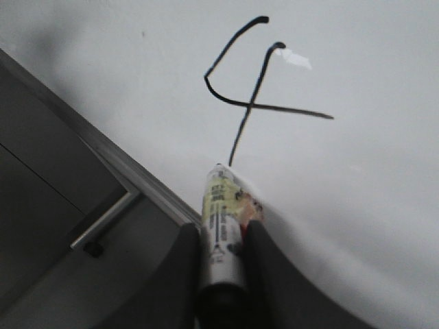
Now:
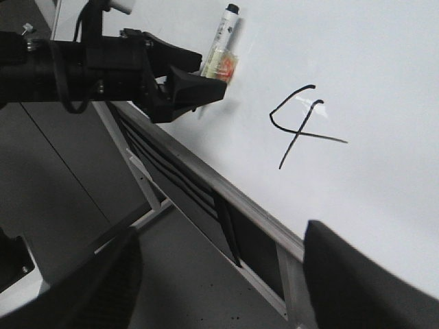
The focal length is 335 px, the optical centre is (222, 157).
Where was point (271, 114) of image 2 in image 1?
[206, 77]
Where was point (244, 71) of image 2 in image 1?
[160, 9]
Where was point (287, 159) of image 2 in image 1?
[239, 150]
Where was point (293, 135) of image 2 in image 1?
[244, 109]
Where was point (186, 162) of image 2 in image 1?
[108, 158]
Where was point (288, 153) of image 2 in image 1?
[239, 141]
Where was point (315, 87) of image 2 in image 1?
[268, 20]
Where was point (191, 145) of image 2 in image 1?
[111, 132]
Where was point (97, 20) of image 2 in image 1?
moved
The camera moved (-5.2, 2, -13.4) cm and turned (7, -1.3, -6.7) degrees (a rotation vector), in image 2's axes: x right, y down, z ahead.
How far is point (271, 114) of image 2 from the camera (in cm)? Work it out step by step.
Match in image 1: (206, 77)
Lens distortion: small
With the camera's turn undone = (206, 77) rotated by (-7, 1.3, 6.7) degrees = (221, 118)
Disparity in x = 221 - 271 = -50 px
Pixels from centre = 221 - 222 = -1 px
Depth = (focal length * move right - pixels from centre * move ahead) / disparity = (335 * (-5.2) - (-1) * (-13.4)) / (-50) = (-1742 - 13.4) / (-50) = -1755.4 / (-50) = 35.1 cm
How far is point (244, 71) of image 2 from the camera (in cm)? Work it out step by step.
Match in image 1: (160, 9)
Lens distortion: small
With the camera's turn undone = (160, 9) rotated by (-7, 1.3, 6.7) degrees = (185, 51)
Disparity in x = 185 - 244 = -59 px
Pixels from centre = 185 - 222 = -37 px
Depth = (focal length * move right - pixels from centre * move ahead) / disparity = (335 * (-5.2) - (-37) * (-13.4)) / (-59) = (-1742 - 495.8) / (-59) = -2237.8 / (-59) = 37.9 cm
